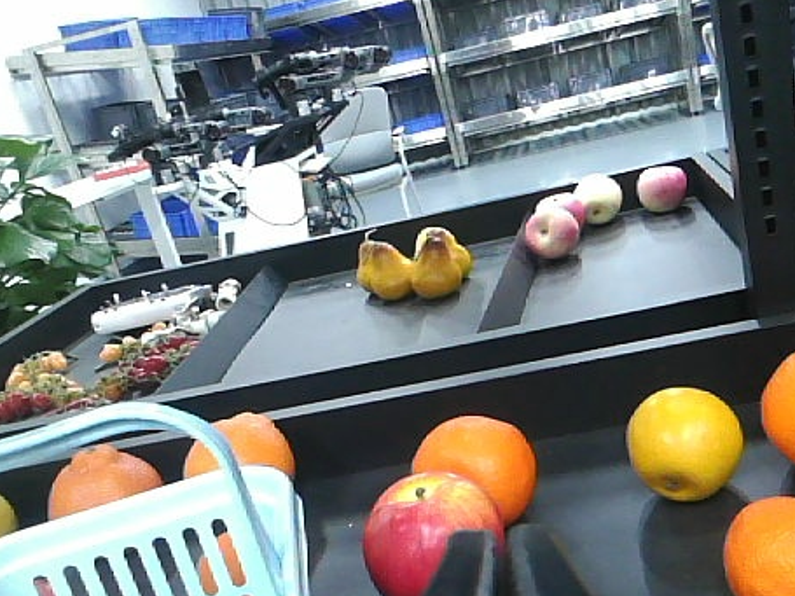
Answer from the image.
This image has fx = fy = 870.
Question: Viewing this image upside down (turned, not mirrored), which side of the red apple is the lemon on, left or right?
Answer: left

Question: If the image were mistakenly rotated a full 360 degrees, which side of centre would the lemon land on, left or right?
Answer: right

